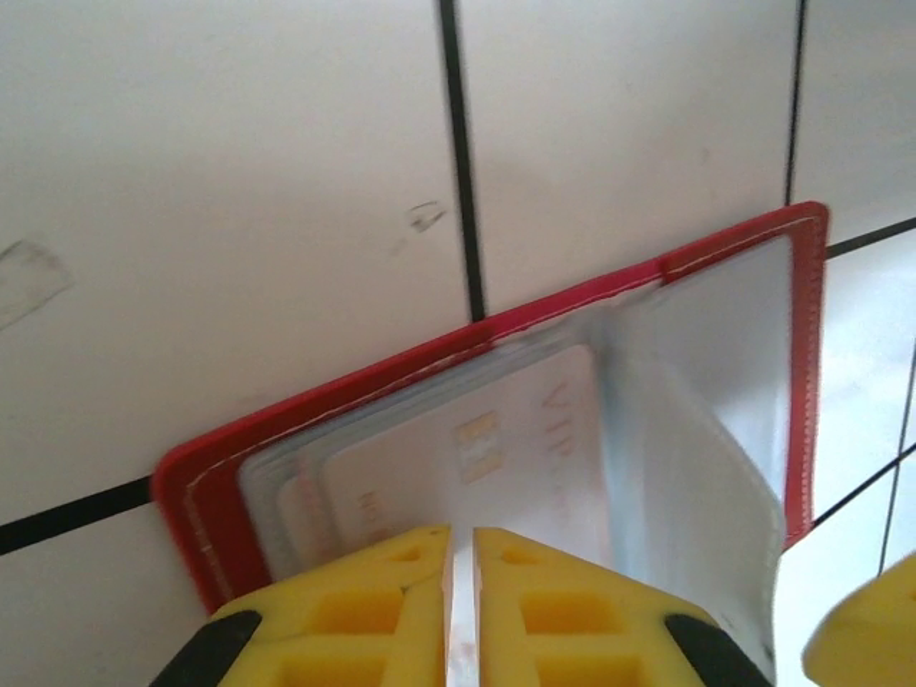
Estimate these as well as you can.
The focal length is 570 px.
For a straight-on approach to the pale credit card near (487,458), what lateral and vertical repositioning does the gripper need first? 0.4 cm to the right / 0.8 cm up.
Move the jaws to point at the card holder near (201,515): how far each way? 3.8 cm to the left / 1.5 cm up.
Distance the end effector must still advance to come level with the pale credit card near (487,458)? 1.5 cm.
